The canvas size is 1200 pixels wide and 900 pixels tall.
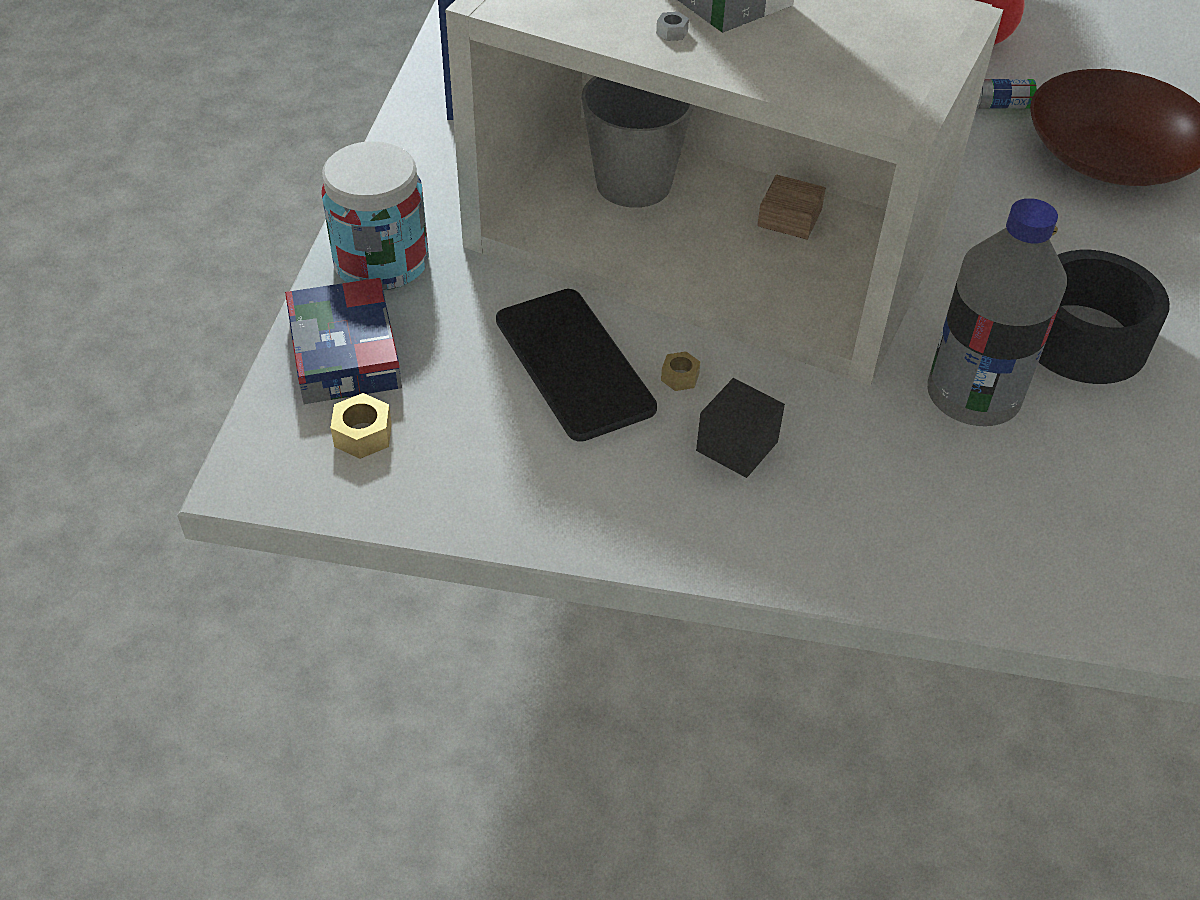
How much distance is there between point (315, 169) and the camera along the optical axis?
2441mm

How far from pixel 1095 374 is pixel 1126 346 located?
32mm

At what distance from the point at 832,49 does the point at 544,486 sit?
355mm

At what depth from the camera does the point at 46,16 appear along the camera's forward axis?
2.758m

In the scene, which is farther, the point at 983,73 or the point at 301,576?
the point at 301,576

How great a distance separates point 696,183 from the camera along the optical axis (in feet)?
3.675

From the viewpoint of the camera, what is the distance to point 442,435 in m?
0.952

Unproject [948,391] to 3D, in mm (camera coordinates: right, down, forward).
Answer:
(250, -42, 962)

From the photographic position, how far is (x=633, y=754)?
1675 mm

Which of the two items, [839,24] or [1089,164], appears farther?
[1089,164]

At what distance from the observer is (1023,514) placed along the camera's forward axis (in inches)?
36.05

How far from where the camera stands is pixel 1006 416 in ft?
3.172

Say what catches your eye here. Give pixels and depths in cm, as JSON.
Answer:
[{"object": "phone", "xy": [576, 365], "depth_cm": 99.0}, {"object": "block", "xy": [791, 206], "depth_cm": 106.3}]

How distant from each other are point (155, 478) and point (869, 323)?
131.3 centimetres

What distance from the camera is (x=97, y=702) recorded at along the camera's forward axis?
1707mm

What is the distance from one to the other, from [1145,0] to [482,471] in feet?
2.963

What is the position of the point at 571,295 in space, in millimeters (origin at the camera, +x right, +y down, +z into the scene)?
(-22, -120, 1040)

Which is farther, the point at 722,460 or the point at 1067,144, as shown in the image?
the point at 1067,144
